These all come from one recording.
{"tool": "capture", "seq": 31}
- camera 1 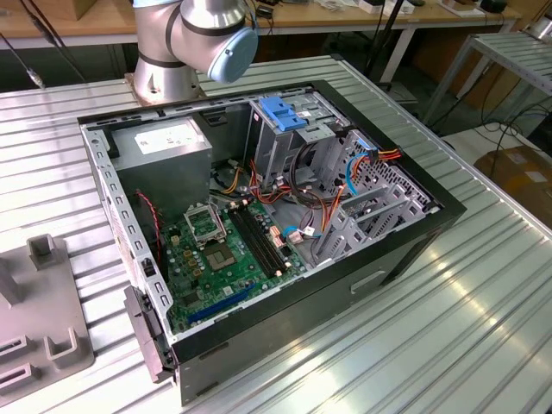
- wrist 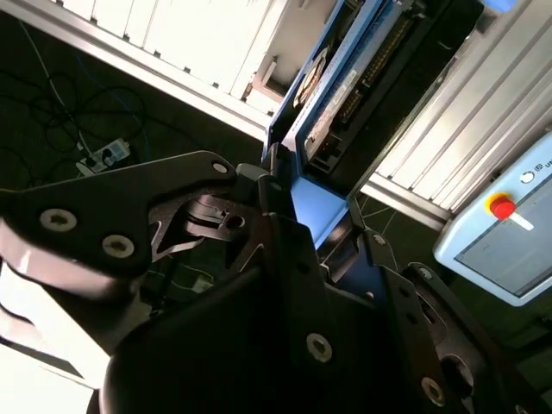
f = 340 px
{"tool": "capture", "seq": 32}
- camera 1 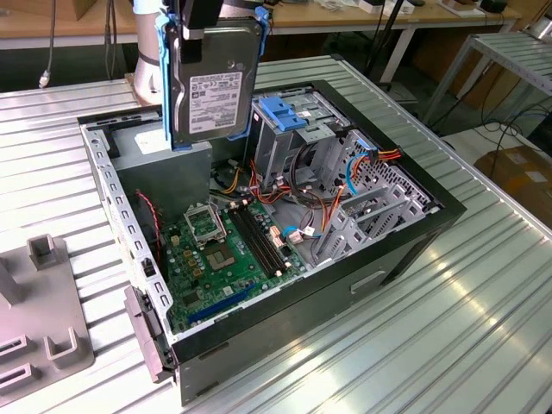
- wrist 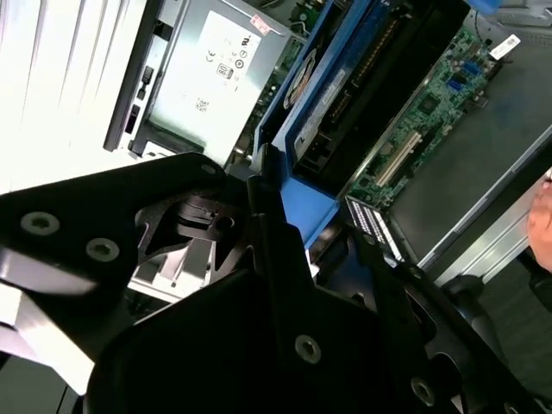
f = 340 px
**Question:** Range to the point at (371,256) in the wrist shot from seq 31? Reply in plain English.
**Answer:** Along the camera's viewing axis, the point at (371,256) in the wrist shot from seq 31 is 11.4 cm out.

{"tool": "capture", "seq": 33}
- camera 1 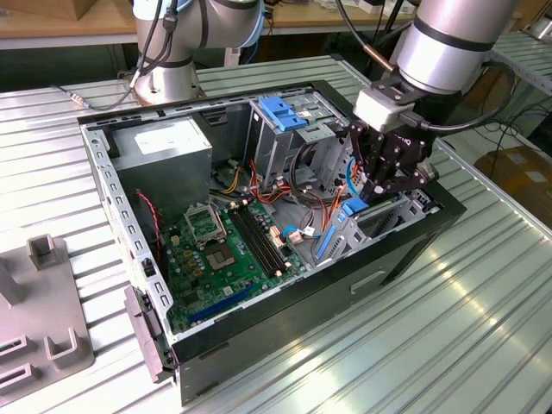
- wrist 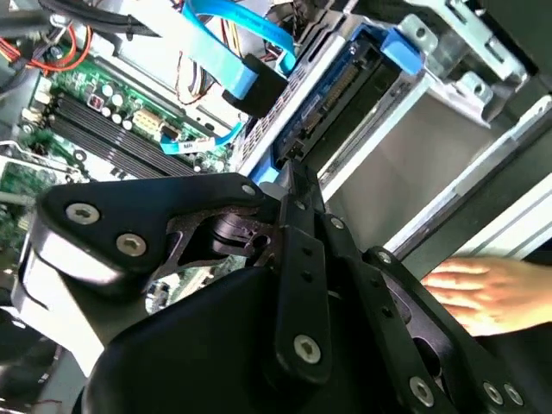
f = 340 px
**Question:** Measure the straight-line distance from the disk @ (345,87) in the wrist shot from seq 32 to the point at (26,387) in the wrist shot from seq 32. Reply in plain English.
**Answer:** A straight line from the disk @ (345,87) in the wrist shot from seq 32 to the point at (26,387) in the wrist shot from seq 32 would be 186.1 cm long.

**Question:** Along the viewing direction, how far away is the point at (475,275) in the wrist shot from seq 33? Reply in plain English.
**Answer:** The distance from the camera to the point at (475,275) in the wrist shot from seq 33 comes out to 37.4 cm.

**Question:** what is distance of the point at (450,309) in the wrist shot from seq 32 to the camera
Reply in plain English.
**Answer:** The z-distance from the camera to the point at (450,309) in the wrist shot from seq 32 is 10.9 cm.

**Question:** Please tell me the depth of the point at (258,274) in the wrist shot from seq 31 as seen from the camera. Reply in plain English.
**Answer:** The scene depth at the point at (258,274) in the wrist shot from seq 31 is 8.6 cm.

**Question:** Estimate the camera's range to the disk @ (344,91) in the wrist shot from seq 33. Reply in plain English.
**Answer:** The distance between the lens and the disk @ (344,91) in the wrist shot from seq 33 is 14.3 cm.

